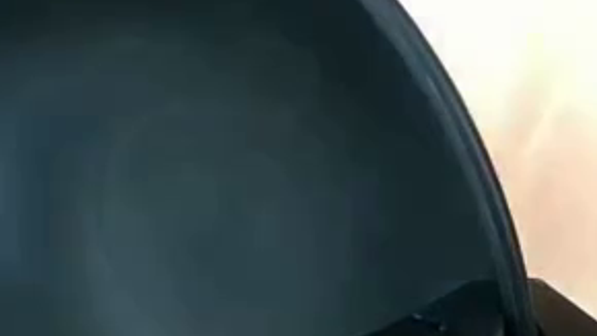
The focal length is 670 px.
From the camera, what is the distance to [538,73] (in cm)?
24.8

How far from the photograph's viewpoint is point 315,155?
0.131 metres

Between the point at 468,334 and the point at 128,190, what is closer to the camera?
the point at 468,334

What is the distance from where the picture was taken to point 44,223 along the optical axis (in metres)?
0.154

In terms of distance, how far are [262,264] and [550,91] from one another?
155 mm

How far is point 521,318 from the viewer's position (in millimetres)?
81

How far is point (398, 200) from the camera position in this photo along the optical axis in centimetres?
12.2

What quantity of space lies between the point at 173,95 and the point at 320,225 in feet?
0.129

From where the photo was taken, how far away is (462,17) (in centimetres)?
25.9

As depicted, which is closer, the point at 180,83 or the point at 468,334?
the point at 468,334

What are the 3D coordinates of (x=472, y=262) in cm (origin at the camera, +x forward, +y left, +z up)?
(11.2, -3.0, -1.6)

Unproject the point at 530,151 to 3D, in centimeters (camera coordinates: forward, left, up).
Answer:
(24.8, -8.9, 0.7)

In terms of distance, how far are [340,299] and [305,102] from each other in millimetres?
39

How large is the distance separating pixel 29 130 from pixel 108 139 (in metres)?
0.016

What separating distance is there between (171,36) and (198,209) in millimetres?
36

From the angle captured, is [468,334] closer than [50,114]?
Yes

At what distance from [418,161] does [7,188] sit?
9.0 cm

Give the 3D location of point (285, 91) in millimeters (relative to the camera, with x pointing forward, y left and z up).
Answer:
(130, 2, 14)

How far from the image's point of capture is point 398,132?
0.391ft

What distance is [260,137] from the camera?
0.447 ft

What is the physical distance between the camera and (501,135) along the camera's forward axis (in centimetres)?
25.2
